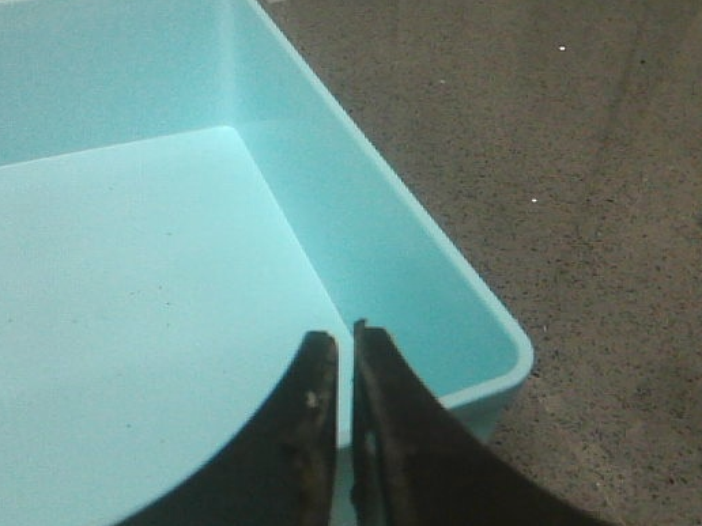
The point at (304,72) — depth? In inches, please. The image puts the point at (304,72) at a depth of 12.0 inches.
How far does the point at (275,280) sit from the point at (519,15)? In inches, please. distance from the point at (519,15) to the point at (275,280) is roughly 16.3 inches
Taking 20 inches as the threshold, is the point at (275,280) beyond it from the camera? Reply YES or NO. NO
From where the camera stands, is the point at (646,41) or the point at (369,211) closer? Of the two, the point at (646,41) and the point at (369,211), the one nearest the camera is the point at (369,211).
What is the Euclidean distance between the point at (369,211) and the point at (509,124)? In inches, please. A straight line from the point at (369,211) to the point at (509,124) would be 9.8 inches long.
